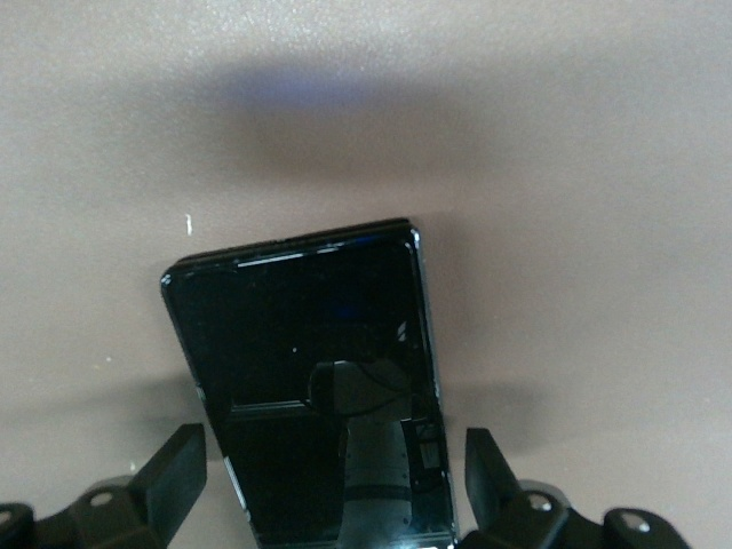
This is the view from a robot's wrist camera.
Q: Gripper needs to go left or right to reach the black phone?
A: left
